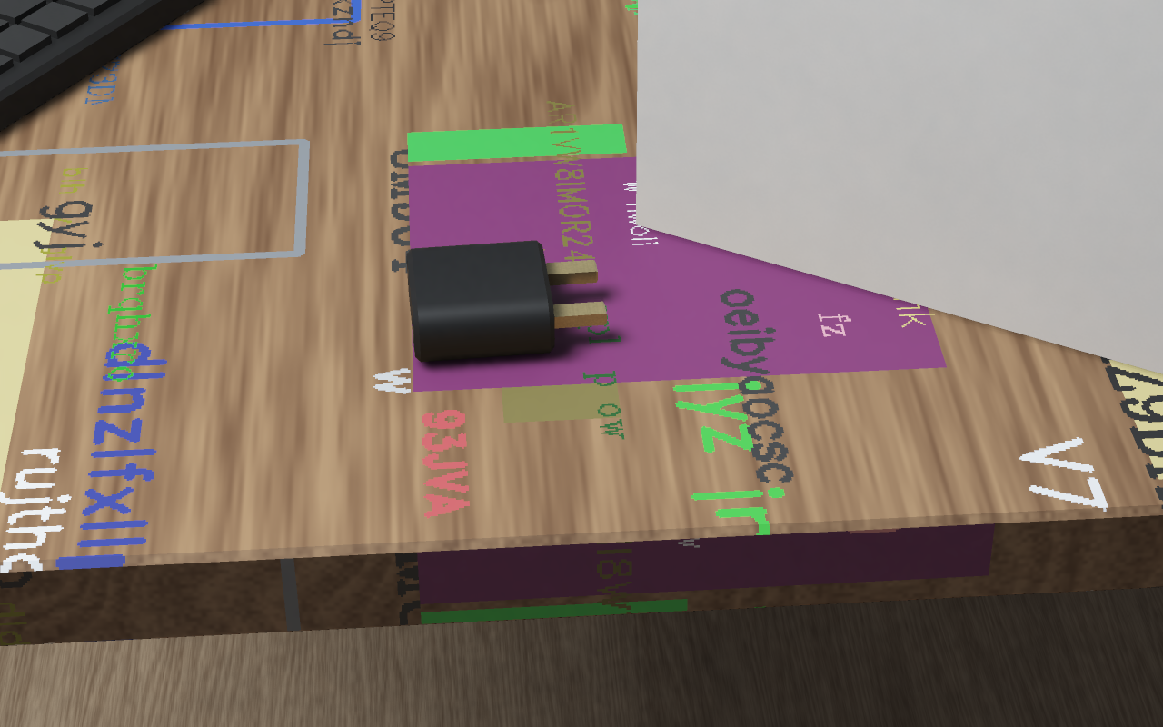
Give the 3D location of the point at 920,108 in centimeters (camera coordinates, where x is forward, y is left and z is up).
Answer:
(68.5, -9.6, 7.2)

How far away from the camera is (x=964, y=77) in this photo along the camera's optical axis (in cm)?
67.3

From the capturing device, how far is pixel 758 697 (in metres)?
1.635

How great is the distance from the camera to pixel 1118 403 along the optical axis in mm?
683

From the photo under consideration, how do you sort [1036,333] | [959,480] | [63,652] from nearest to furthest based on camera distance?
[959,480], [1036,333], [63,652]

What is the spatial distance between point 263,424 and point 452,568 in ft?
0.249

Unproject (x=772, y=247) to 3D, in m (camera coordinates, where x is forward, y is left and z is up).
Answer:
(0.737, -0.058, 0.035)

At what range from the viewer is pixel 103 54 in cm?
83.9

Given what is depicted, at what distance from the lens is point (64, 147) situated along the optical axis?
0.800m

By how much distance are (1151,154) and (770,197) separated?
0.120m

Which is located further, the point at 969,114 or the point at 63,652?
the point at 63,652

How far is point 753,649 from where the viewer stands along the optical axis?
1674 millimetres

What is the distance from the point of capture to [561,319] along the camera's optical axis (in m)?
0.700

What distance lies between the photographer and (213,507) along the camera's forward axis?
2.128 ft

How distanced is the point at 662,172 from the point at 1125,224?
14.5 centimetres

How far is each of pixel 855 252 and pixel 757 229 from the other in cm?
3.2

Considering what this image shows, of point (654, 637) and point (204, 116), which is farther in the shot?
point (654, 637)
